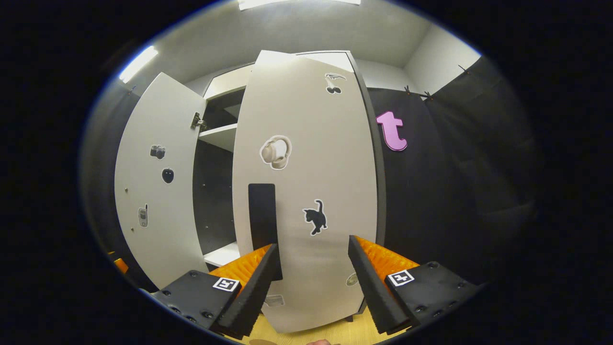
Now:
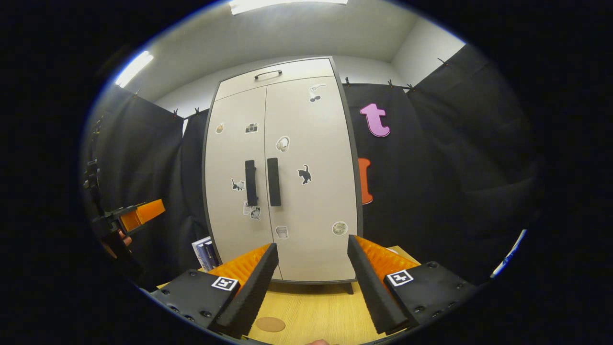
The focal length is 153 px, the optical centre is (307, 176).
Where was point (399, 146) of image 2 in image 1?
[416, 162]
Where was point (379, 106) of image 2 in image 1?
[396, 115]
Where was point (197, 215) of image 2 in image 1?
hidden
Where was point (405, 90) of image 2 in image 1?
[422, 98]
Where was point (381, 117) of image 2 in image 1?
[398, 127]
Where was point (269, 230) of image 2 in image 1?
hidden
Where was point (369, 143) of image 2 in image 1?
[385, 158]
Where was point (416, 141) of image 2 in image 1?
[434, 156]
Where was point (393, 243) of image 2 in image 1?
hidden
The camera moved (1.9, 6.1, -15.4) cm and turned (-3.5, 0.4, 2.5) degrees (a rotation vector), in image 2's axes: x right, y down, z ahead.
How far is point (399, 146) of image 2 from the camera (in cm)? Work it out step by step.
Match in image 1: (416, 162)
Lens distortion: too large to triangulate
Depth: about 88.6 cm
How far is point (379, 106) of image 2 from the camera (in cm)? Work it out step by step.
Match in image 1: (396, 115)
Lens distortion: too large to triangulate
Depth: about 91.8 cm
